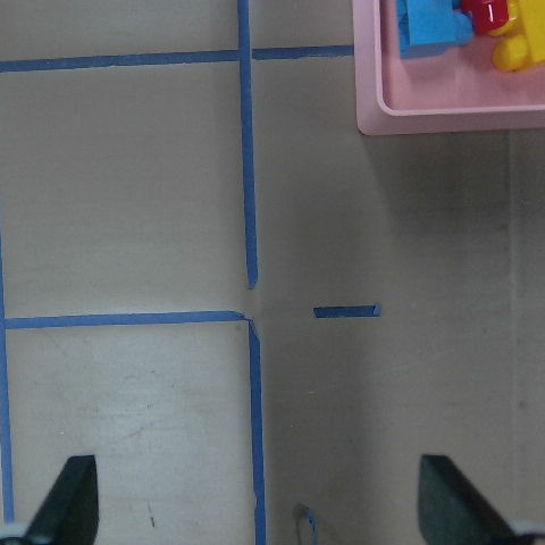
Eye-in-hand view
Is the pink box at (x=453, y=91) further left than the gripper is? No.
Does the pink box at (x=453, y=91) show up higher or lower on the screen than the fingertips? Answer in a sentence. The pink box at (x=453, y=91) is higher in the photo.
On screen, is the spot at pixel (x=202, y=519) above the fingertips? No.
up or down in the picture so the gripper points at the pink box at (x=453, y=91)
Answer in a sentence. Shift up.
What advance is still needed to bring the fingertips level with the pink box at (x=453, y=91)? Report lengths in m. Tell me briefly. Roughly 0.341 metres ahead of the tips.
